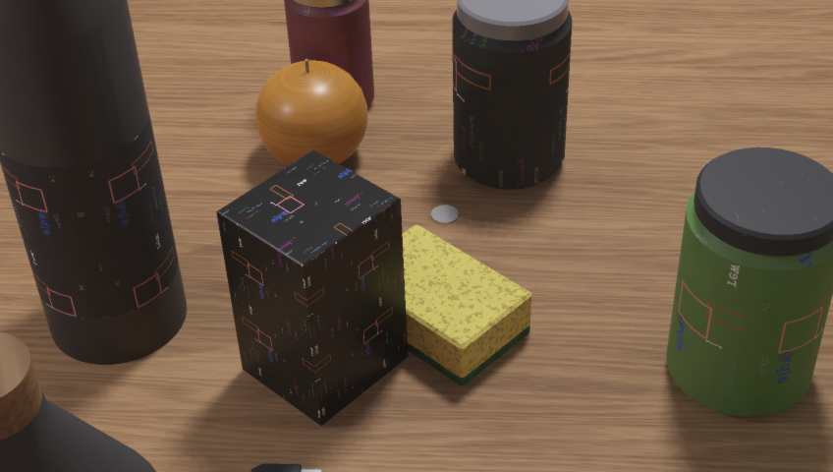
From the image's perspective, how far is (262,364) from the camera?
2.563ft

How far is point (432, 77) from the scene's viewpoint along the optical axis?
104.7 cm

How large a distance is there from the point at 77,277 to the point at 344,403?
0.571ft

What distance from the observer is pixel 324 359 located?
0.740 metres

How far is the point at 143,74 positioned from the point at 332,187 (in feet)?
1.263

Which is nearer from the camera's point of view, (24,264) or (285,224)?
(285,224)

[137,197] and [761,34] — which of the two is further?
[761,34]

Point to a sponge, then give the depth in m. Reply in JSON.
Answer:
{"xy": [459, 308], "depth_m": 0.792}

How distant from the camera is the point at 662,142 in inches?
38.28

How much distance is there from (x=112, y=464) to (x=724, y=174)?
0.413 m

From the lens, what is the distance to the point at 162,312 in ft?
2.655

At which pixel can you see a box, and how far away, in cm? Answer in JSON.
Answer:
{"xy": [316, 283], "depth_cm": 70.2}

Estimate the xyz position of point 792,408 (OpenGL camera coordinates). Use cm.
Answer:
(22.2, -10.2, -76.9)

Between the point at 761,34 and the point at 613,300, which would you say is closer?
the point at 613,300

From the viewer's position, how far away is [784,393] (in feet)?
2.461

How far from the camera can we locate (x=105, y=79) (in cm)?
69.3

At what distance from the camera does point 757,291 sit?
695 millimetres

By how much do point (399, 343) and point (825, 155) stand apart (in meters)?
0.370

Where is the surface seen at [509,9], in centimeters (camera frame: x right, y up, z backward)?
(6.1, 14.9, -85.5)
